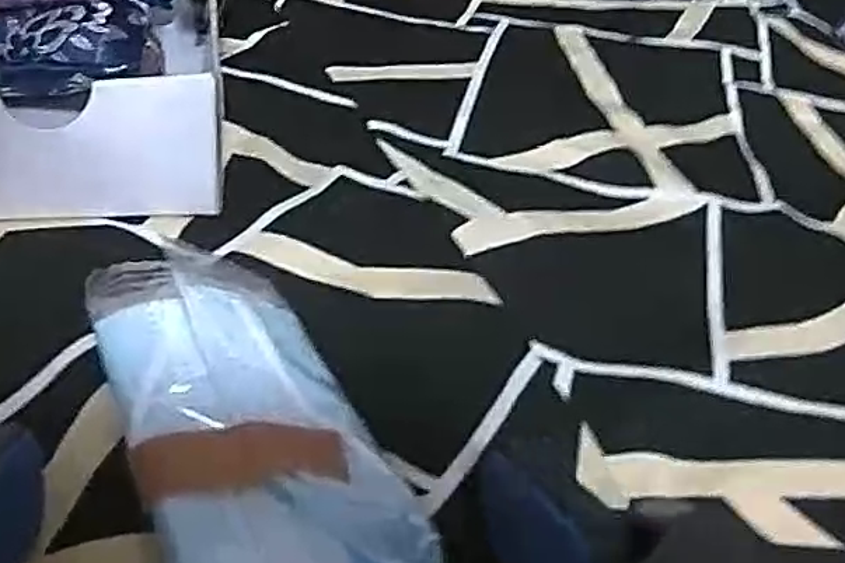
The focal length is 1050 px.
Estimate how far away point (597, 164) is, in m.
0.264
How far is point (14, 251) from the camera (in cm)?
22.3
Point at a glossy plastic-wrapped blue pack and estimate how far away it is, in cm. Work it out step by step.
Location: (272, 446)
Opposite edges: (137, 479), (351, 408)
Apparent size = √((351 − 137)² + (479 − 408)²) = 225 px
Real size ≈ 3.5 cm
Distance from the camera = focal length × real size ÷ apparent size = 1050 × 3.5 ÷ 225 = 16.3 cm
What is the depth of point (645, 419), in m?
0.180
